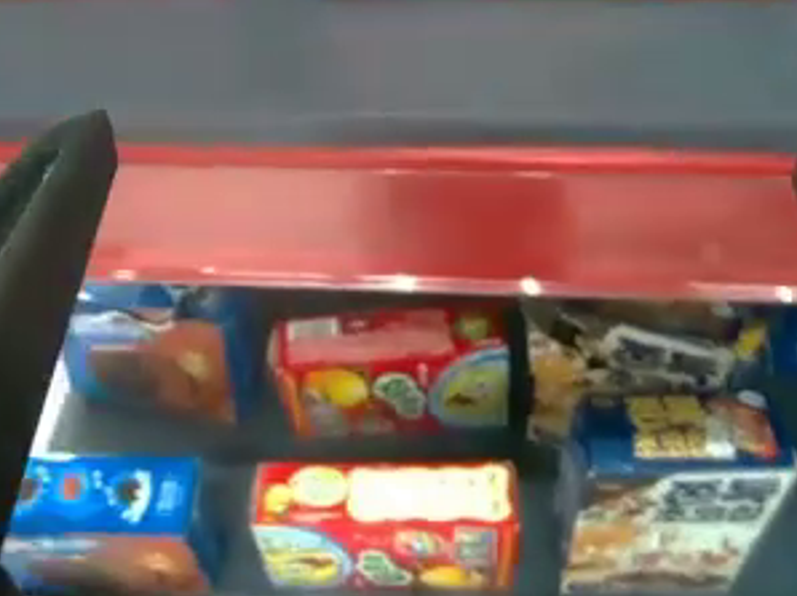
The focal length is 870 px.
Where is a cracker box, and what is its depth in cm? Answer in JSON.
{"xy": [365, 525], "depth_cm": 49.8}
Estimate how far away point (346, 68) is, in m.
0.249
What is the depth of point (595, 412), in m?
0.457
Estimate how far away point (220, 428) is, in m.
0.630
